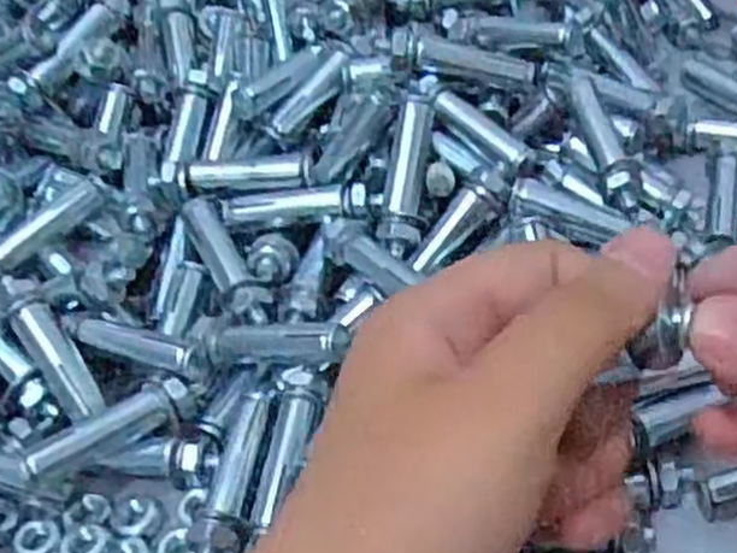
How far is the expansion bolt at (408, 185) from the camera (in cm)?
30.3
